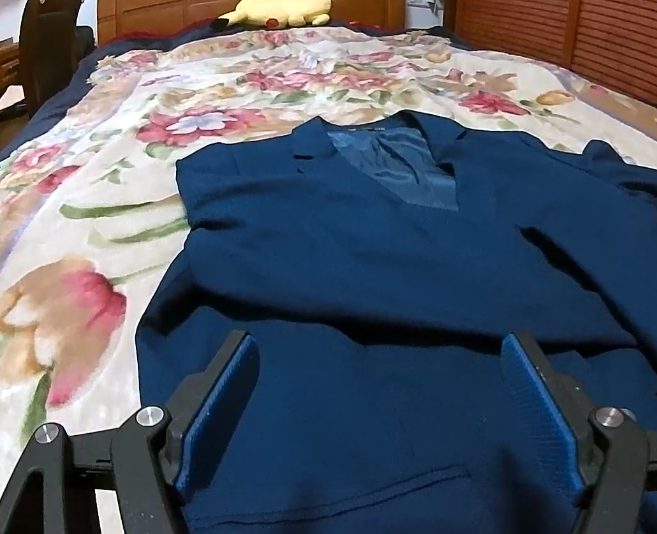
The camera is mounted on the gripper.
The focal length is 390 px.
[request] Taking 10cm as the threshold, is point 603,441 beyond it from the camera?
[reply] No.
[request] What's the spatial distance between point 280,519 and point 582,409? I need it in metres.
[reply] About 0.123m.
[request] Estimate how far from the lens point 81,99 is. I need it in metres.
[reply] About 0.806m.
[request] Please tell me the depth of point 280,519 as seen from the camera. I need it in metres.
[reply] About 0.135m.
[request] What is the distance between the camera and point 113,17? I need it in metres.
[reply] About 1.224m.
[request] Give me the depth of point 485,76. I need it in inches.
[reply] About 30.6in.
